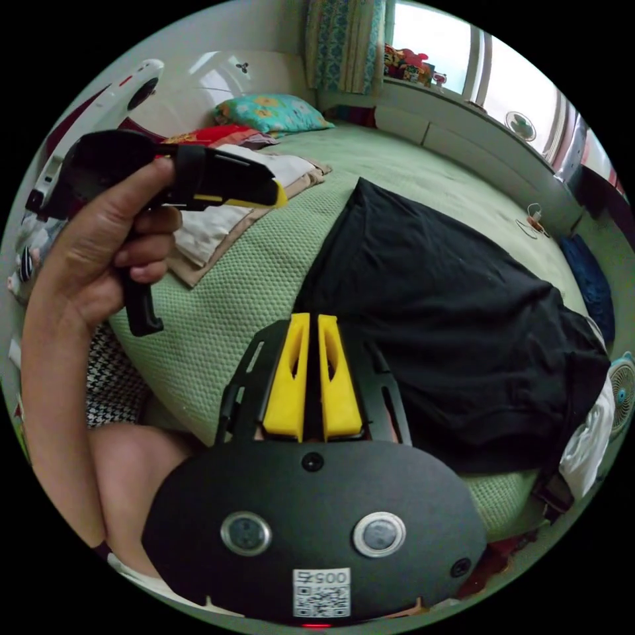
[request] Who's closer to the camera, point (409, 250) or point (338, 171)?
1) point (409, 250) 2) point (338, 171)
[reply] 1)
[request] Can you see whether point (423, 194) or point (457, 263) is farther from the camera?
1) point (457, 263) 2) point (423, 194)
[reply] 2)
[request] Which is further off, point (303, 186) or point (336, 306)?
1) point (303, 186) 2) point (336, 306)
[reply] 1)
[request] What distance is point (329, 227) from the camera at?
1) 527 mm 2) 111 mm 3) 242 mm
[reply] 3)
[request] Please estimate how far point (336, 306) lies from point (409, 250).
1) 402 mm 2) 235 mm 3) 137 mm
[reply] 3)
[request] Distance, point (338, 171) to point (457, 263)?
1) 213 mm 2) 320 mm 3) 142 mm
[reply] 2)
